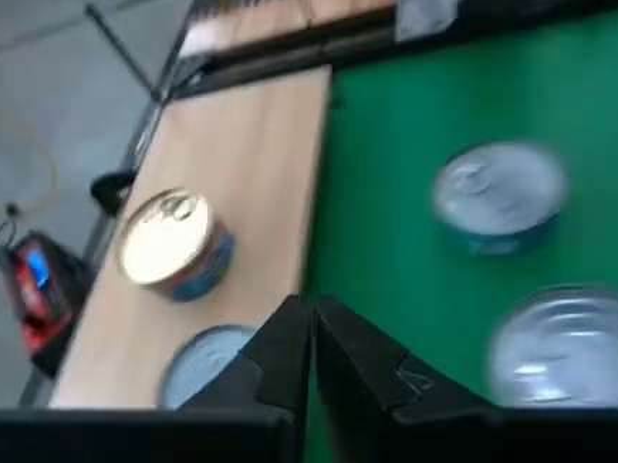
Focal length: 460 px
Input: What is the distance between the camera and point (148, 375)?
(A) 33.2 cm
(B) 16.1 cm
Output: (A) 33.2 cm
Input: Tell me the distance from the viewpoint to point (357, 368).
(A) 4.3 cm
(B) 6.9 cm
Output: (B) 6.9 cm
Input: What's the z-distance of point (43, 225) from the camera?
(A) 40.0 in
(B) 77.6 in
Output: (B) 77.6 in
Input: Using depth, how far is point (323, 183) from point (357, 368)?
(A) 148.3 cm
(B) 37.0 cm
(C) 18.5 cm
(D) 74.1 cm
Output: (B) 37.0 cm
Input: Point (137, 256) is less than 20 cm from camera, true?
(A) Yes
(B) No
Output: (B) No
